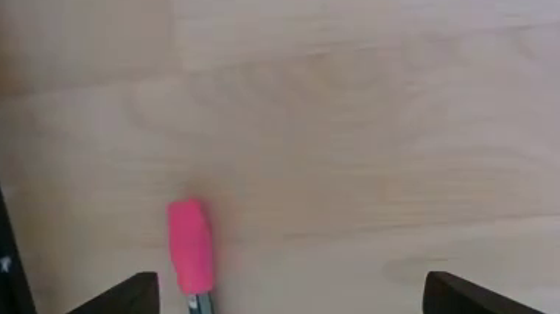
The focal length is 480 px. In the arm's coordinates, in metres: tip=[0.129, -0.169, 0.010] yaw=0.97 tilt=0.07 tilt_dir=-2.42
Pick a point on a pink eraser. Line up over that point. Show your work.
Pink eraser: pixel (187, 224)
Spot straight below the gripper: (282, 251)
Error right in the image ≈ -0.026 m
Error up in the image ≈ 0.009 m
Image right, in the arm's axes = (cos(yaw), sin(yaw)) = (cos(0.97), sin(0.97)) = (0.565, 0.825)
Image up, in the arm's axes = (-sin(yaw), cos(yaw)) = (-0.825, 0.565)
Move = error right × image right + error up × image up = -0.026 × (0.565, 0.825) + 0.009 × (-0.825, 0.565) = (-0.022, -0.016) m
New position = tip + move = (0.129, -0.169) + (-0.022, -0.016) = (0.107, -0.185) m
Length of the move = √((-0.022)² + (-0.016)²) = 0.027 m
Already lined up (within 0.02 m)? 0.027 ≥ 0.02, so no
